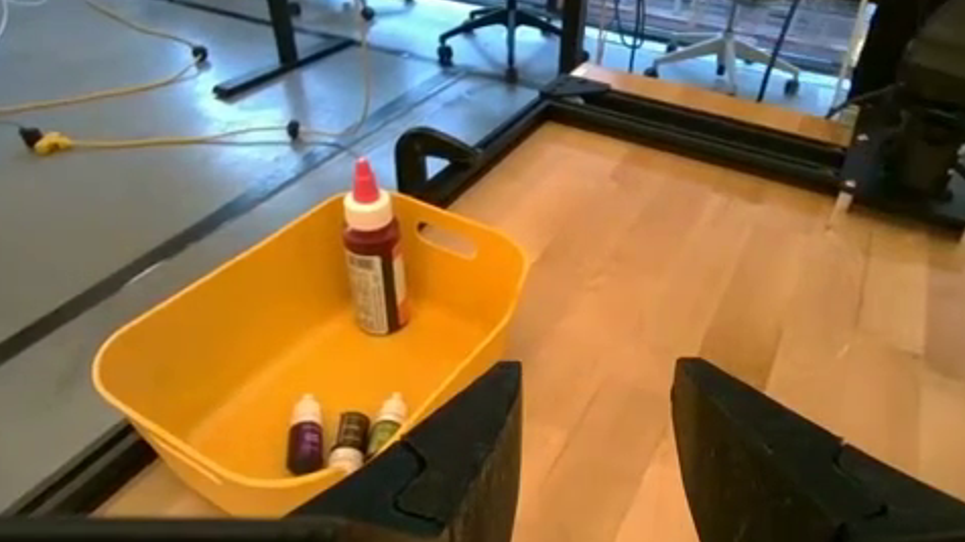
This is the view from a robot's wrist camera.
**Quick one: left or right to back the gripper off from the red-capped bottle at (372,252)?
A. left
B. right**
B.

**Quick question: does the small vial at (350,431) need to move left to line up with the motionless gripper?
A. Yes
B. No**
B.

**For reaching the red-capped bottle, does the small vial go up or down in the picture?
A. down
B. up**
B.

